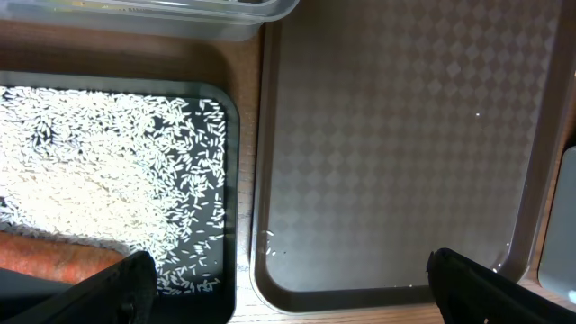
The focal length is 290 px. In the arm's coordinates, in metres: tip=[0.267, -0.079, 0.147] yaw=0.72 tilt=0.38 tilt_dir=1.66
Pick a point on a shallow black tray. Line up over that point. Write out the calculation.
Shallow black tray: at (229, 180)
Going straight down, the gripper lands at: (246, 174)
Offset right in the picture ~ -0.015 m
Offset up in the picture ~ -0.004 m
Picture right, in the arm's axes = (cos(yaw), sin(yaw)) = (cos(0.72), sin(0.72)) = (0.752, 0.659)
Picture up, in the arm's axes = (-sin(yaw), cos(yaw)) = (-0.659, 0.752)
Move = offset right * picture right + offset up * picture up = -0.015 * (0.752, 0.659) + (-0.004) * (-0.659, 0.752) = (-0.009, -0.013) m
Target = tip + move = (0.267, -0.079) + (-0.009, -0.013) = (0.258, -0.092) m
Distance to move = sqrt((-0.009)**2 + (-0.013)**2) = 0.016 m
Lined up before the move (within 0.02 m)? 0.016 < 0.02, so yes
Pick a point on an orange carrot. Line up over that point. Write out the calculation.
Orange carrot: at (54, 256)
Going straight down, the gripper lands at: (246, 174)
Offset right in the picture ~ -0.140 m
Offset up in the picture ~ -0.052 m
Picture right, in the arm's axes = (cos(yaw), sin(yaw)) = (cos(0.72), sin(0.72)) = (0.752, 0.659)
Picture up, in the arm's axes = (-sin(yaw), cos(yaw)) = (-0.659, 0.752)
Move = offset right * picture right + offset up * picture up = -0.140 * (0.752, 0.659) + (-0.052) * (-0.659, 0.752) = (-0.071, -0.131) m
Target = tip + move = (0.267, -0.079) + (-0.071, -0.131) = (0.196, -0.210) m
Distance to move = sqrt((-0.071)**2 + (-0.131)**2) = 0.149 m
Lined up before the move (within 0.02 m)? 0.149 >= 0.02, so no
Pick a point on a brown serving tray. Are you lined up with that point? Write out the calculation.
Brown serving tray: at (395, 135)
Going straight down, the gripper lands at: (246, 174)
Offset right in the picture ~ 0.135 m
Offset up in the picture ~ 0.032 m
Picture right, in the arm's axes = (cos(yaw), sin(yaw)) = (cos(0.72), sin(0.72)) = (0.752, 0.659)
Picture up, in the arm's axes = (-sin(yaw), cos(yaw)) = (-0.659, 0.752)
Move = offset right * picture right + offset up * picture up = 0.135 * (0.752, 0.659) + 0.032 * (-0.659, 0.752) = (0.080, 0.113) m
Target = tip + move = (0.267, -0.079) + (0.080, 0.113) = (0.347, 0.034) m
Distance to move = sqrt(0.080**2 + 0.113**2) = 0.138 m
Lined up (within 0.02 m)? 0.138 >= 0.02, so no
